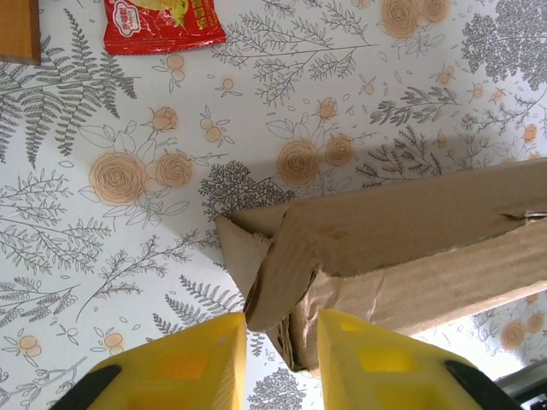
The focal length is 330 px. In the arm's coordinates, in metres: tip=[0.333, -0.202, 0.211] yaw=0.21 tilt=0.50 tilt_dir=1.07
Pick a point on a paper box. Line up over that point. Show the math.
Paper box: pixel (411, 256)
Spot straight below the gripper: (202, 230)
Error right in the image ≈ 0.061 m
Error up in the image ≈ 0.011 m (measured in the arm's xy plane; from this camera angle, the point appears below the landing spot)
Image right, in the arm's axes = (cos(yaw), sin(yaw)) = (cos(0.21), sin(0.21)) = (0.978, 0.208)
Image up, in the arm's axes = (-sin(yaw), cos(yaw)) = (-0.208, 0.978)
Move = error right · image right + error up · image up = 0.061 · (0.978, 0.208) + 0.011 · (-0.208, 0.978) = (0.057, 0.023) m
Target = tip + move = (0.333, -0.202) + (0.057, 0.023) = (0.390, -0.179) m
Length of the move = √(0.057² + 0.023²) = 0.061 m
Lined up to begin with (within 0.02 m)? 0.061 ≥ 0.02, so no
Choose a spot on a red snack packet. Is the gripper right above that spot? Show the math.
Red snack packet: pixel (143, 26)
Spot straight below the gripper: (202, 230)
Error right in the image ≈ -0.039 m
Error up in the image ≈ 0.152 m
Image right, in the arm's axes = (cos(yaw), sin(yaw)) = (cos(0.21), sin(0.21)) = (0.978, 0.208)
Image up, in the arm's axes = (-sin(yaw), cos(yaw)) = (-0.208, 0.978)
Move = error right · image right + error up · image up = -0.039 · (0.978, 0.208) + 0.152 · (-0.208, 0.978) = (-0.070, 0.141) m
Target = tip + move = (0.333, -0.202) + (-0.070, 0.141) = (0.263, -0.061) m
Length of the move = √((-0.070)² + 0.141²) = 0.157 m
Lined up (within 0.02 m)? 0.157 ≥ 0.02, so no
